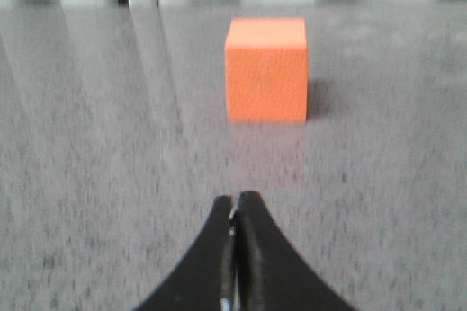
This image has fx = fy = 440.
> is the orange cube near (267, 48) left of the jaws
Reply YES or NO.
NO
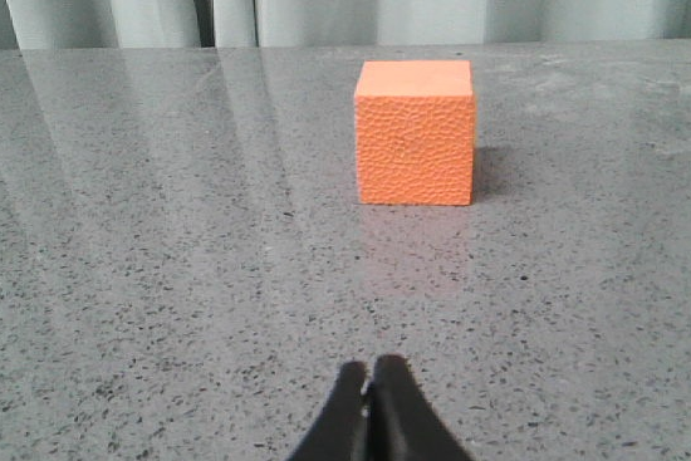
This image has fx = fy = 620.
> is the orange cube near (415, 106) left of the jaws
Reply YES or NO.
NO
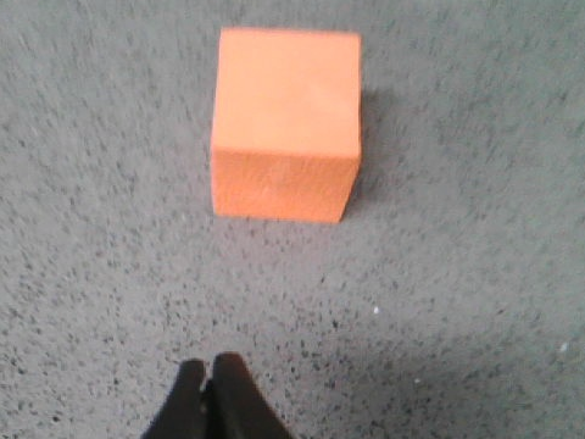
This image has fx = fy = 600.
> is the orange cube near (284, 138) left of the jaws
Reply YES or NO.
NO
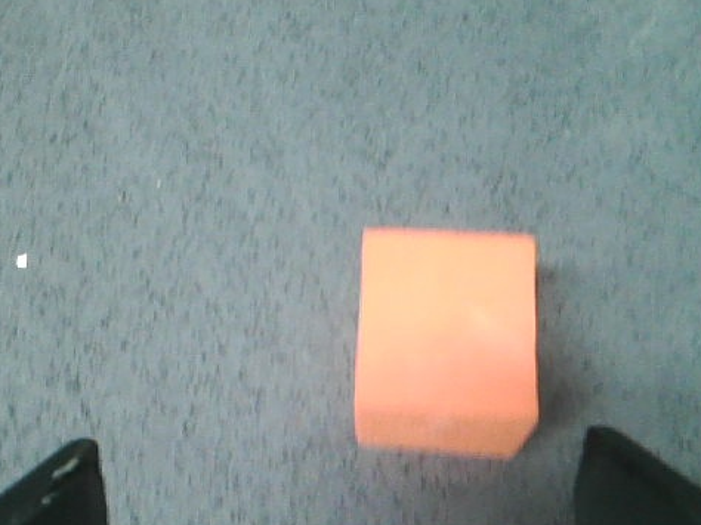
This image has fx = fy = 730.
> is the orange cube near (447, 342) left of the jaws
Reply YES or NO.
NO
